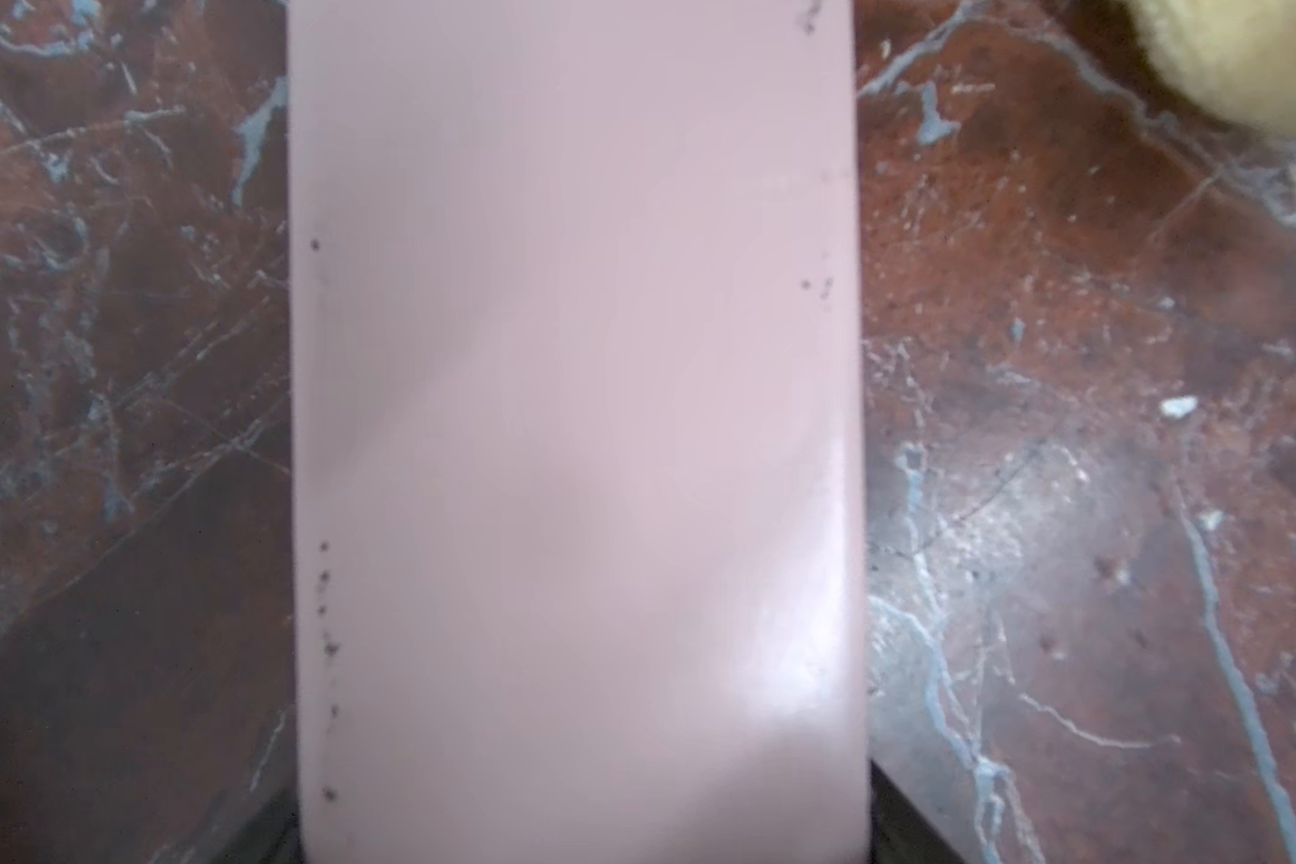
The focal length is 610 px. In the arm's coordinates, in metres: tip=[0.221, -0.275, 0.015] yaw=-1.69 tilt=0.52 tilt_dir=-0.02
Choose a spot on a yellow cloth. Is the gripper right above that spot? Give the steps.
Yellow cloth: pixel (1281, 13)
Where the gripper would land: (589, 754)
Error right in the picture ≈ 0.084 m
Error up in the picture ≈ 0.095 m
Picture right, in the arm's axes = (cos(yaw), sin(yaw)) = (cos(-1.69), sin(-1.69)) = (-0.119, -0.993)
Picture up, in the arm's axes = (-sin(yaw), cos(yaw)) = (0.993, -0.119)
Move = error right · picture right + error up · picture up = 0.084 · (-0.119, -0.993) + 0.095 · (0.993, -0.119) = (0.084, -0.095) m
Goal = tip + move = (0.221, -0.275) + (0.084, -0.095) = (0.305, -0.370) m
Distance to move = √(0.084² + (-0.095)²) = 0.127 m
Lined up (within 0.02 m)? 0.127 ≥ 0.02, so no
